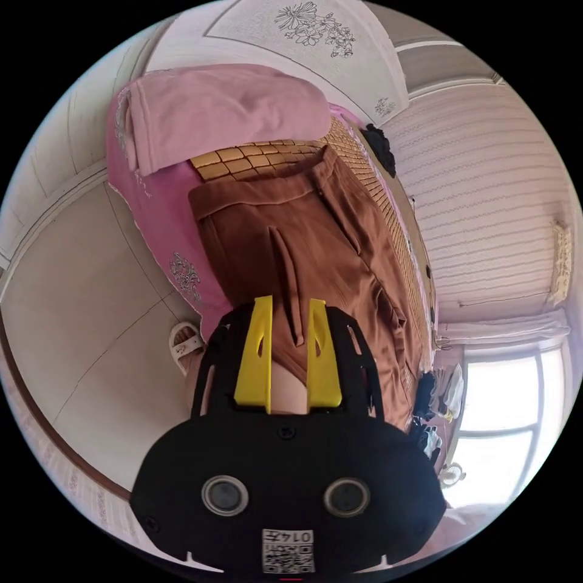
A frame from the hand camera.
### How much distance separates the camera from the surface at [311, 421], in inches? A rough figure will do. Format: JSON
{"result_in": 2}

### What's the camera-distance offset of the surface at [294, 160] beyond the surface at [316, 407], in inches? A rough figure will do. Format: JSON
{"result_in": 9}

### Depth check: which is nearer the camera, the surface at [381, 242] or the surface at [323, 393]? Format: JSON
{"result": "surface at [323, 393]"}

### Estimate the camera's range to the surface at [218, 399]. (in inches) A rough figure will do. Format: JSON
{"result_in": 2}

